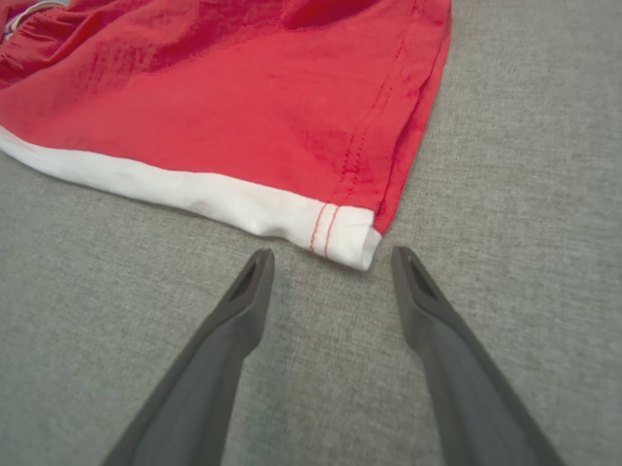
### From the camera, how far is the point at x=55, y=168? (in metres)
Somewhere near 0.175m.

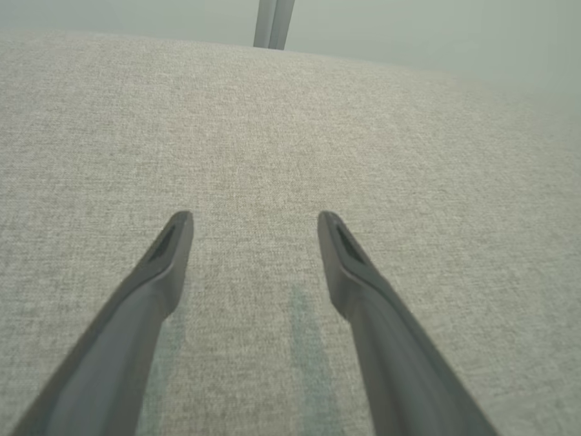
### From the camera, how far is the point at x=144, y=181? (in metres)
Somewhere near 0.146m.

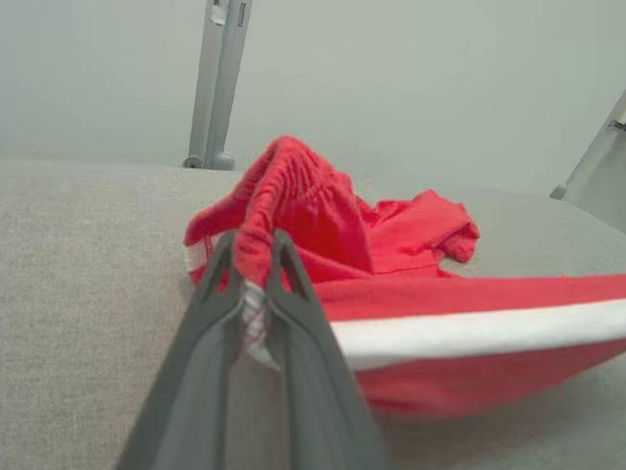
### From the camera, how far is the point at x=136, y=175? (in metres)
Somewhere near 0.362m.

